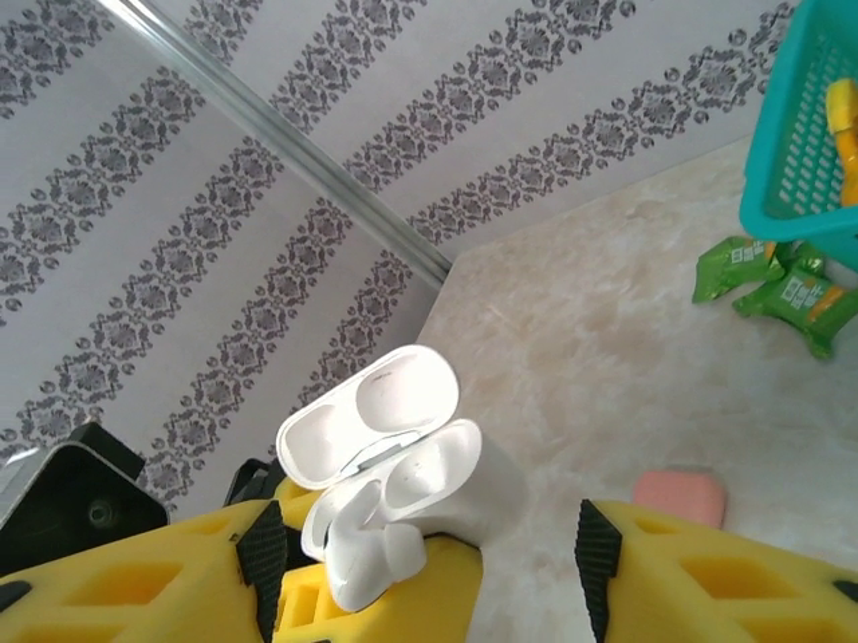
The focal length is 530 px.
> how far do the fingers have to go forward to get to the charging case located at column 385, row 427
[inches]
1.7 in
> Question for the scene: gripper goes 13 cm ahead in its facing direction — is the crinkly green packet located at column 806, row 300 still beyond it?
yes
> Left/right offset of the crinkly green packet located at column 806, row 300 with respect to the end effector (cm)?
right 25.2 cm
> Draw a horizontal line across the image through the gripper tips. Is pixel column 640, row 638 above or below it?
below
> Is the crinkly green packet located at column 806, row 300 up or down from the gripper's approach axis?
down
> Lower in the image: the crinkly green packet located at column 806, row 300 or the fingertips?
the fingertips
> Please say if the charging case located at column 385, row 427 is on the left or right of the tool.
left
